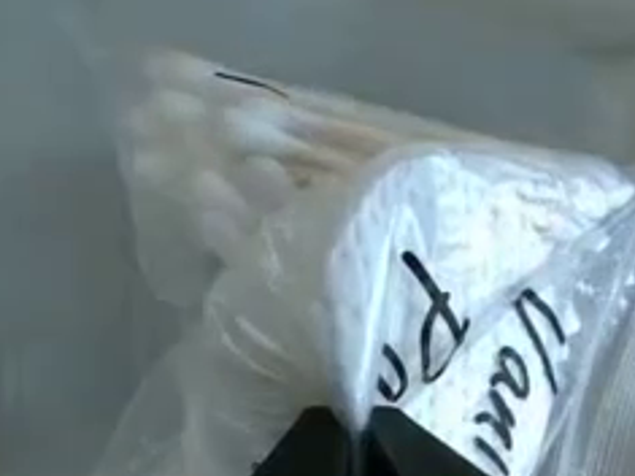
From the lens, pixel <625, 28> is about 21.0 centimeters away.
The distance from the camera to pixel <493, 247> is 13.8 centimeters.
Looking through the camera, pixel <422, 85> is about 20.9 centimeters away.
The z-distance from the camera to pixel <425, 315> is 13.0 centimeters.
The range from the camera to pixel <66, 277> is 18.2 centimeters.
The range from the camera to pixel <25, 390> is 18.2 centimeters.
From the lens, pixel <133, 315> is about 18.9 centimeters away.
